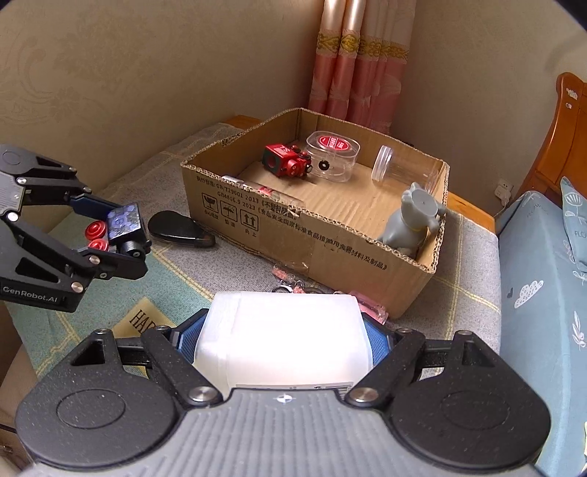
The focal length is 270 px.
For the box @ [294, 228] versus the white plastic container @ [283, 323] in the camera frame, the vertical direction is up.
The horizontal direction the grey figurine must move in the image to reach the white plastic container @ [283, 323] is left.
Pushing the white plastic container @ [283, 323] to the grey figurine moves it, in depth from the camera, farther
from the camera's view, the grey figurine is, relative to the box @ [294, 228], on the right.
